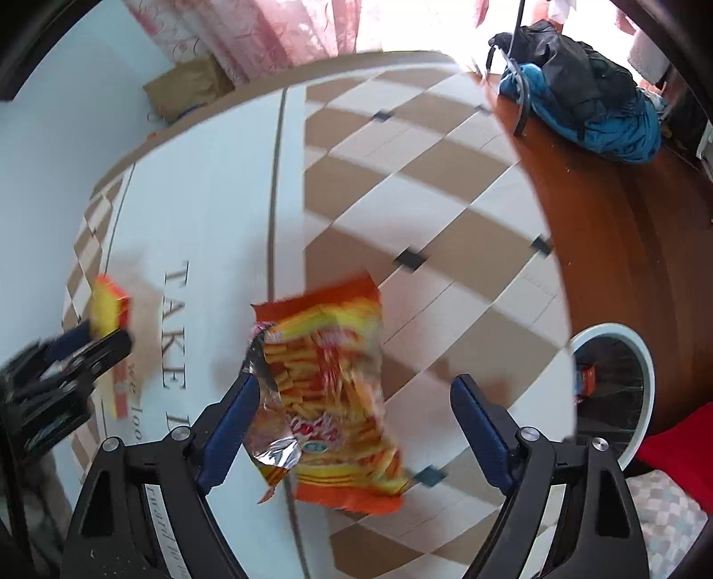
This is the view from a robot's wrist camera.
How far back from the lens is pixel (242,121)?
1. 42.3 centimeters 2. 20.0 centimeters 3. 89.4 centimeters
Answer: 2
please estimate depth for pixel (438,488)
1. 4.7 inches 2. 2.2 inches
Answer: 1
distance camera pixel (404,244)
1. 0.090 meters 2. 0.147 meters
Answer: 2
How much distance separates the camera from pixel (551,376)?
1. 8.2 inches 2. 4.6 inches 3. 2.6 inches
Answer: 2
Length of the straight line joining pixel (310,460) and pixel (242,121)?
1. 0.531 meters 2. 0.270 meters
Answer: 2
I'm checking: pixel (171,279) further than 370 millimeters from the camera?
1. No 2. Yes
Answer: 1
